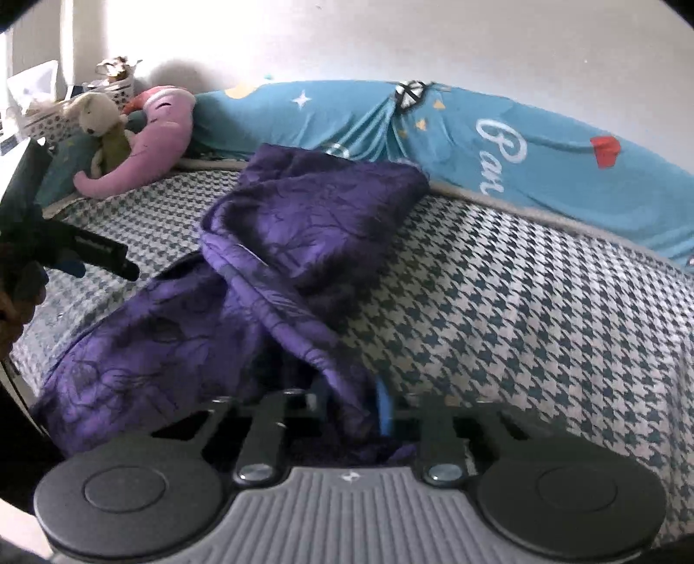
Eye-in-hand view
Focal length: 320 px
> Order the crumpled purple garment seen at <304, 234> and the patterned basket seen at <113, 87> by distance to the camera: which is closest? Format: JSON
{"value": "crumpled purple garment"}
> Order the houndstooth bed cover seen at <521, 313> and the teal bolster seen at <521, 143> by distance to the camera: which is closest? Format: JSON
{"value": "houndstooth bed cover"}
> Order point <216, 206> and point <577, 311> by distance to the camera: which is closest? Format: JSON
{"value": "point <577, 311>"}
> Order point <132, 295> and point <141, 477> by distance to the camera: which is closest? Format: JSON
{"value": "point <141, 477>"}
